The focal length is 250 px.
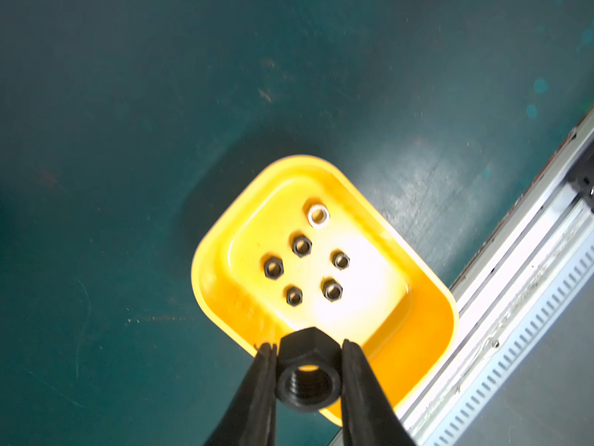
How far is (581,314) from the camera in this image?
316 millimetres

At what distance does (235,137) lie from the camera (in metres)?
0.260

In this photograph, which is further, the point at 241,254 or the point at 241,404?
the point at 241,254

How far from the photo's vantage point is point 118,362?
0.947ft

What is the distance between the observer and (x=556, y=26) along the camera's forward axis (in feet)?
0.854

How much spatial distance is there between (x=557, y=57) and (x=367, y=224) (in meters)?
0.288

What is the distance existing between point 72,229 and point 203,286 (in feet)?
0.516

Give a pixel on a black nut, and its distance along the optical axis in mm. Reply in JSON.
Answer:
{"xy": [306, 377], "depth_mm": 95}

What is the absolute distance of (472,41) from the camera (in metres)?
0.258

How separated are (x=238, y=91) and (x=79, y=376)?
33.3 cm

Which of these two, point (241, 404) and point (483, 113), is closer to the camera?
point (241, 404)

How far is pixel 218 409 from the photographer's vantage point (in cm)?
30.6

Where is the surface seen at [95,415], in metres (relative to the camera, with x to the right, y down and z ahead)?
(-0.223, 0.200, 0.296)

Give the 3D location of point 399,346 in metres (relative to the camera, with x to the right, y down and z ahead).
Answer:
(0.117, 0.131, 0.281)

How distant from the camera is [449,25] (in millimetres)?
254

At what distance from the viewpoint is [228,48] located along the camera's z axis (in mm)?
247

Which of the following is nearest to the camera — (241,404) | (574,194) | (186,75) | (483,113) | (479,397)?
(241,404)

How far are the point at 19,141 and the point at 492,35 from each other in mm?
495
